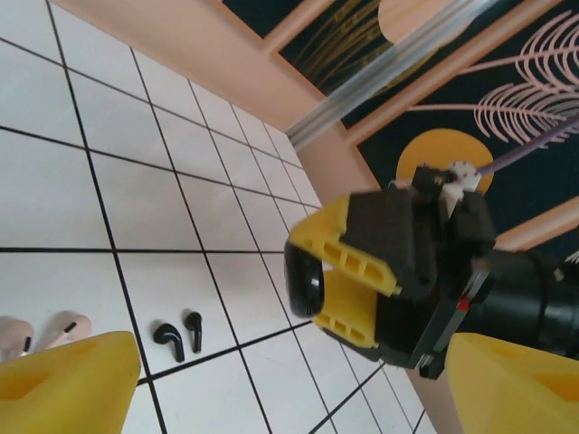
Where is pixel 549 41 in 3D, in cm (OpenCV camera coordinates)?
(46.4, -31.6, 62.9)

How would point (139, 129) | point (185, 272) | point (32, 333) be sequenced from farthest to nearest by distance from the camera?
point (139, 129) → point (185, 272) → point (32, 333)

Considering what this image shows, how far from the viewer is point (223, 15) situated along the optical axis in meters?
0.516

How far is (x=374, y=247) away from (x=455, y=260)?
0.146 feet

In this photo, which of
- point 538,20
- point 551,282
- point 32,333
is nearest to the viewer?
point 551,282

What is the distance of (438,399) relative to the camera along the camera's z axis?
26.05 inches

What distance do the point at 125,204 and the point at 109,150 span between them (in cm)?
6.0

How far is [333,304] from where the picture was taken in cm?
22.8

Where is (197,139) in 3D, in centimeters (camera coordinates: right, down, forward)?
(-12.0, -10.5, 47.5)

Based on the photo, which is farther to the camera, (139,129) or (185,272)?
(139,129)

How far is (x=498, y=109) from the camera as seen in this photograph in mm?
660

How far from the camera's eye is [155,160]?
14.94 inches

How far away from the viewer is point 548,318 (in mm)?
176

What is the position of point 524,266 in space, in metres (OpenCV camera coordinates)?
(0.126, 0.025, 0.189)

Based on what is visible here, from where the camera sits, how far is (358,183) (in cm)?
78.5

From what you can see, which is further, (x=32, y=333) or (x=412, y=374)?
(x=412, y=374)

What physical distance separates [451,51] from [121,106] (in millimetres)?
641

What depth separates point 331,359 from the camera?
0.450 metres

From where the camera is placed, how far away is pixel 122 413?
0.285ft

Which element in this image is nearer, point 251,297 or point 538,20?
point 251,297

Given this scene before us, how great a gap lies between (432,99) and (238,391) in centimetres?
66.4

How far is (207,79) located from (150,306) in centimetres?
44.3

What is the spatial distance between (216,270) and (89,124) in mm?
184
